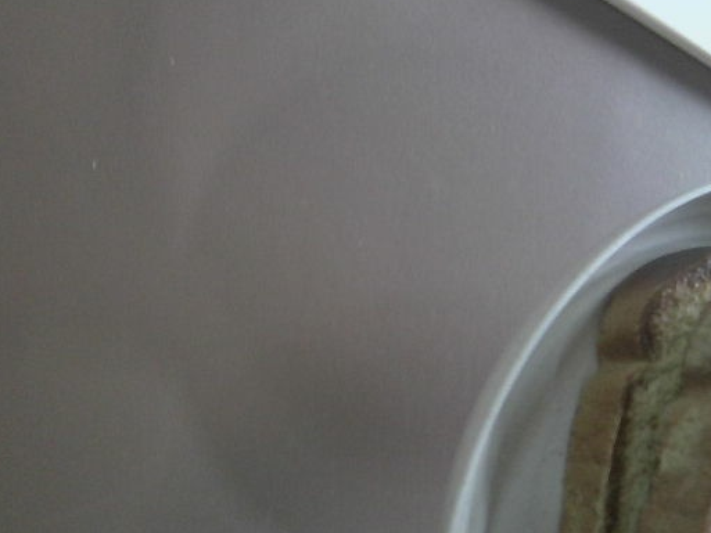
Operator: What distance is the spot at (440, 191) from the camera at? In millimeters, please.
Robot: 243
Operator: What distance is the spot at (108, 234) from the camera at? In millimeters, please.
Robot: 202
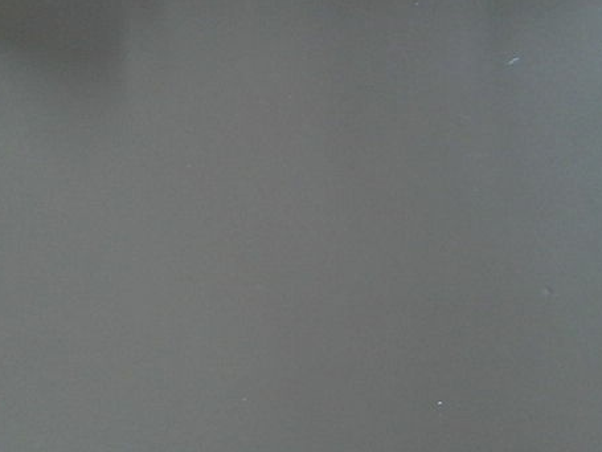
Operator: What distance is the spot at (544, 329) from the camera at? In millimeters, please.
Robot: 426
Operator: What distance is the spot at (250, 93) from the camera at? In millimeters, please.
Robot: 434
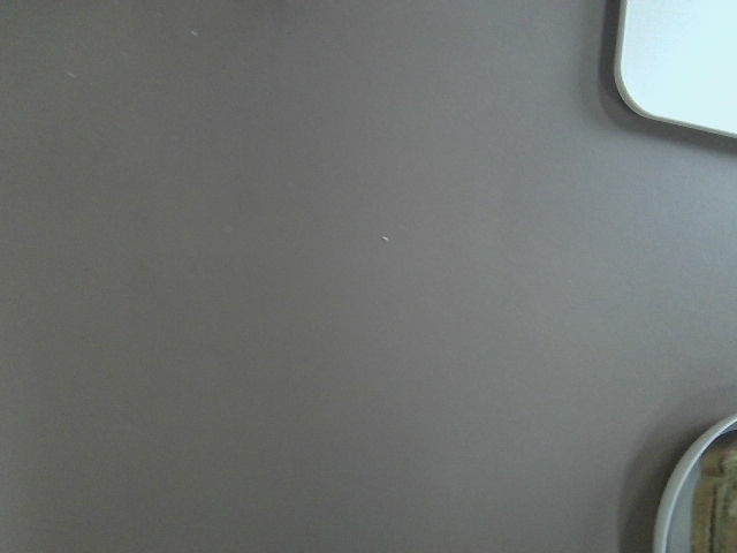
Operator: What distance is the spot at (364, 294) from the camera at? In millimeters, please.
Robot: 347
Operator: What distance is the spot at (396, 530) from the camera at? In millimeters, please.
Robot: 350
